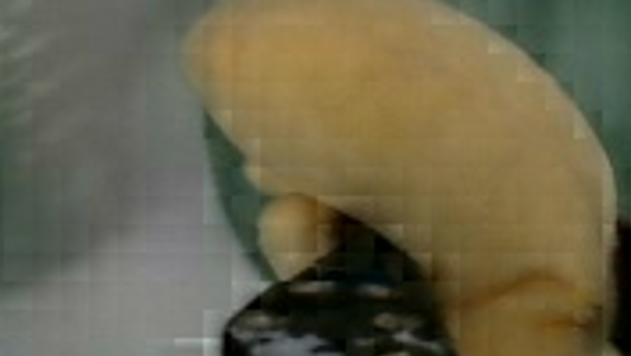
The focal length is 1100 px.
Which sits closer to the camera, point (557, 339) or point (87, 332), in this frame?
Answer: Point (557, 339)
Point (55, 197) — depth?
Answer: ~305mm
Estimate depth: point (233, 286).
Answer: ~303mm
